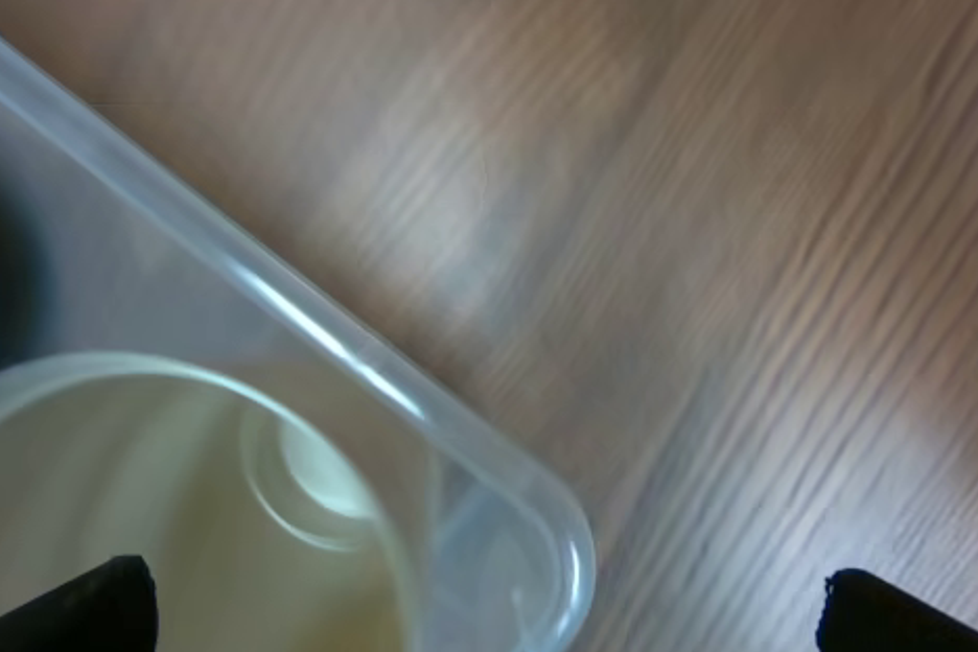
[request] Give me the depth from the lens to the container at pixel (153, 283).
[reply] Roughly 28.0 cm from the viewpoint.
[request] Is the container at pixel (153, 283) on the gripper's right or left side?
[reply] Left, no doubt.
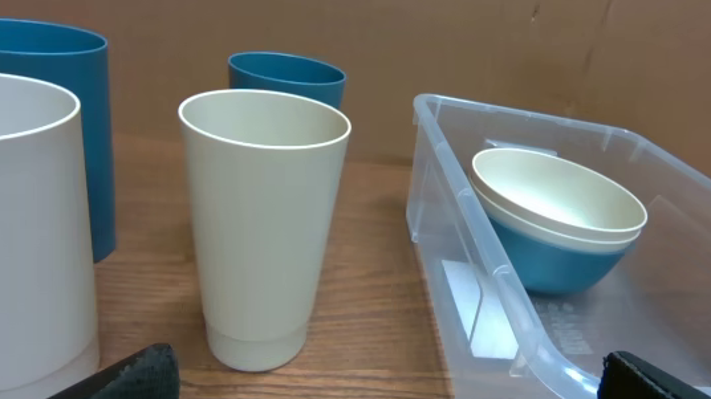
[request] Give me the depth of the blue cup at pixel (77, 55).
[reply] Roughly 26.6 cm from the viewpoint.
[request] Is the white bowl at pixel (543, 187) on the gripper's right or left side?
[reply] Right, no doubt.
